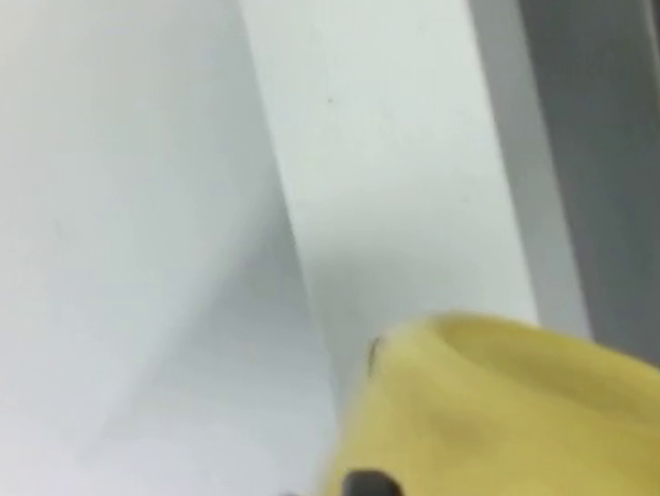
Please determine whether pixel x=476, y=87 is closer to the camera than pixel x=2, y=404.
Yes.
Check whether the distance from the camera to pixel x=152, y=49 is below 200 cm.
Yes.
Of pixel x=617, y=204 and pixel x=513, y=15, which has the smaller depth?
Pixel x=513, y=15.
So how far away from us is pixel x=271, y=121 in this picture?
Roughly 120 cm.
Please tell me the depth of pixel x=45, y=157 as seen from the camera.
Roughly 128 cm.
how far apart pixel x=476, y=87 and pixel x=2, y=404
Roughly 76 cm.
